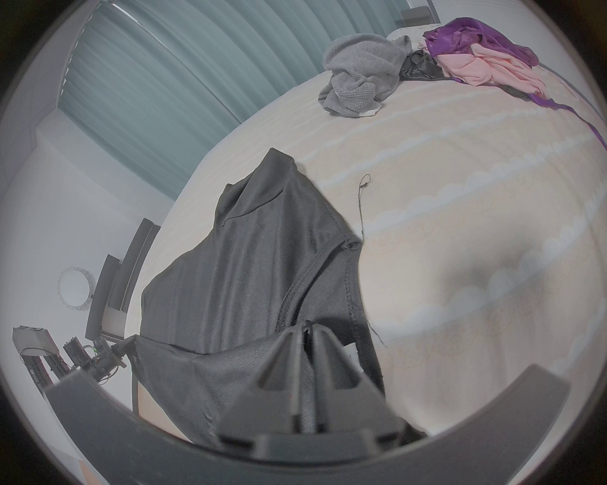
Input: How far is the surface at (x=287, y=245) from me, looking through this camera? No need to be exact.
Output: Around 15 cm.
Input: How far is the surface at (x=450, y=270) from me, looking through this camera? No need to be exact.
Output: Around 8 cm.
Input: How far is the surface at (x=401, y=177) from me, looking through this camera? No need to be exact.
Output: Around 13 cm.
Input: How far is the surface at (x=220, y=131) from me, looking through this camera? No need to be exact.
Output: Around 126 cm.
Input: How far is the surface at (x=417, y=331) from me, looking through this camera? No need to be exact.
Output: Around 8 cm.
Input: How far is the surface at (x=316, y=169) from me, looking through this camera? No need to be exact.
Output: Around 20 cm.
